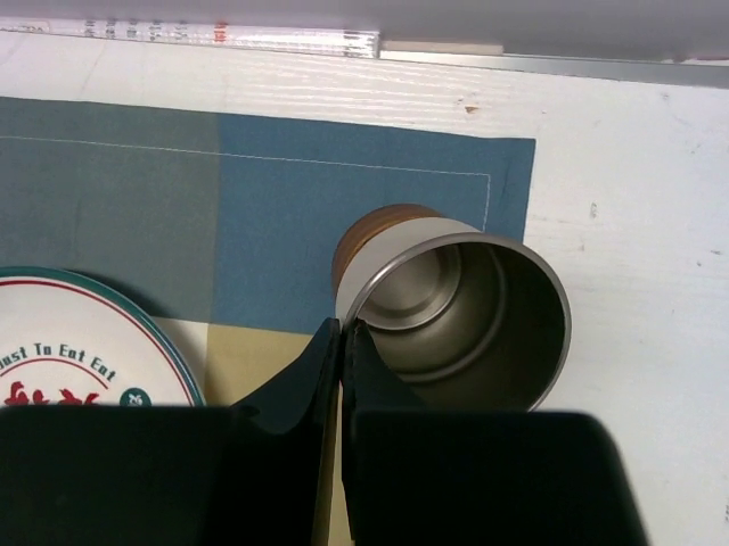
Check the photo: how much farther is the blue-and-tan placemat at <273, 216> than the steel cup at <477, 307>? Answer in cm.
3.9
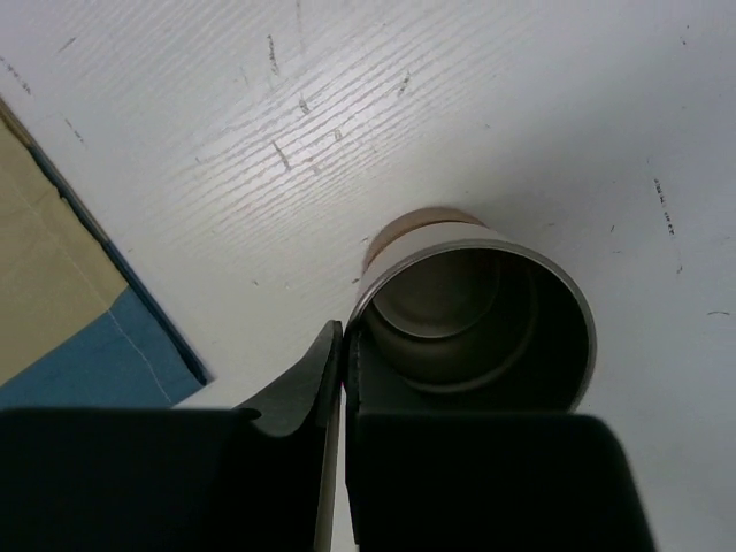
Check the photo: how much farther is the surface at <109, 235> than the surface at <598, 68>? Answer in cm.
4.7
